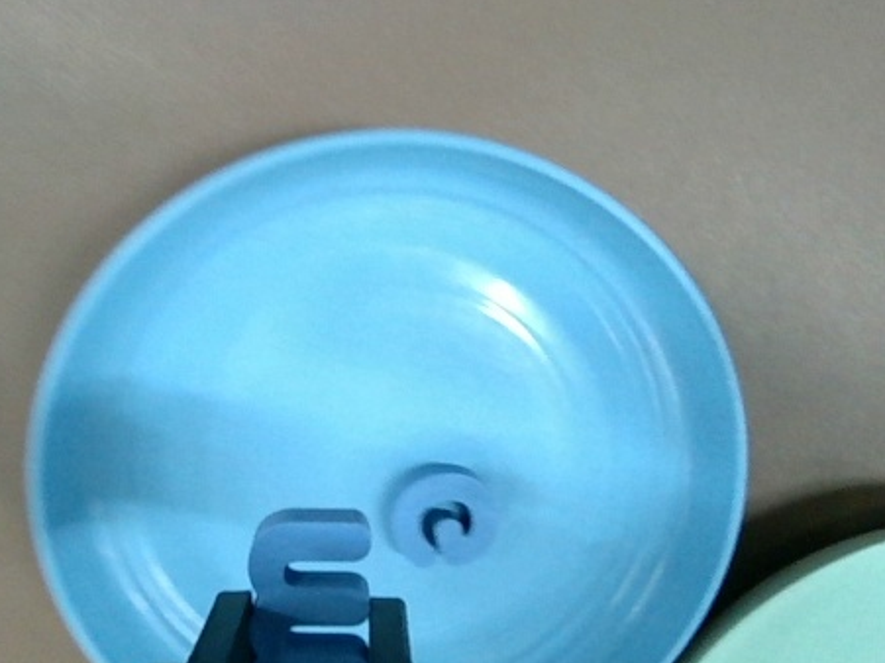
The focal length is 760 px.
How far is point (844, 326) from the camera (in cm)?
22.3
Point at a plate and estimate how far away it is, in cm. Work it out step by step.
Pixel: (236, 367)
Edge pixels: (40, 381), (746, 458)
Span in the image = √((746 - 40)² + (458 - 381)²) = 710 px
Real span ≈ 18.6 cm
Distance = focal length × real span / span in the image = 760 × 18.6 / 710 = 19.9 cm
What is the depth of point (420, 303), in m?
0.209
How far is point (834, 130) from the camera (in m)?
0.210
